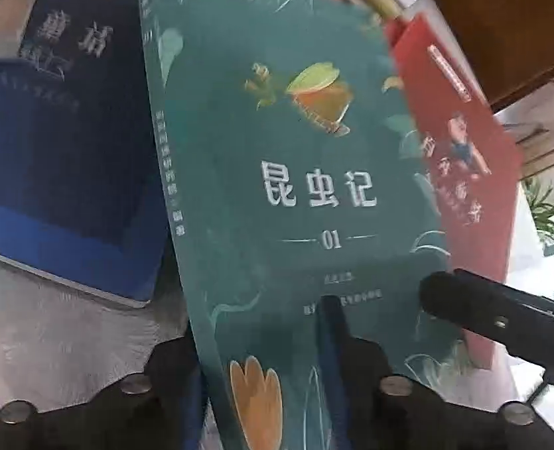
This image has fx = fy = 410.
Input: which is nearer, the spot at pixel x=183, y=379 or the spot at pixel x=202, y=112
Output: The spot at pixel x=183, y=379.
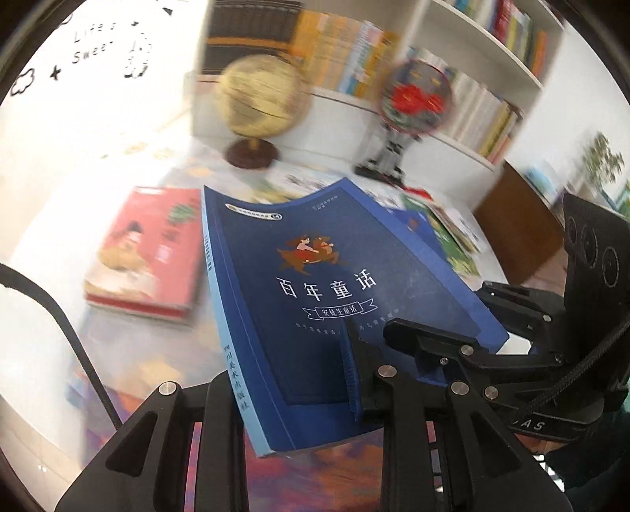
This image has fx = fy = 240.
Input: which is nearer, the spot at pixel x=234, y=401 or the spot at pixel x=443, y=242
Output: The spot at pixel x=234, y=401.
